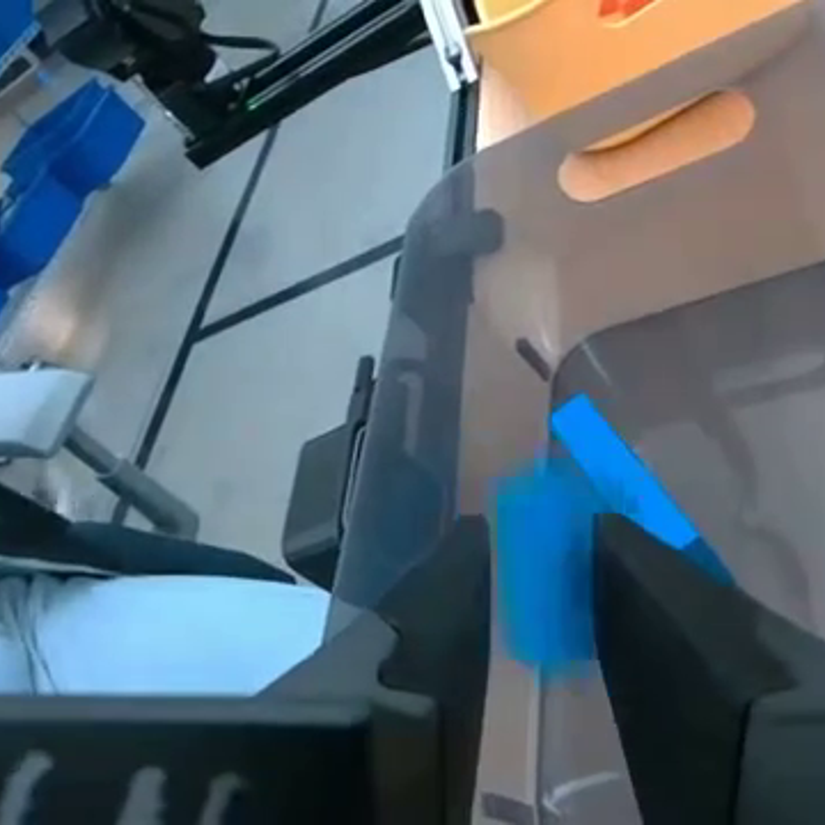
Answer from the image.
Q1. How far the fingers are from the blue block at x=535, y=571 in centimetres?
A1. 1.2 centimetres.

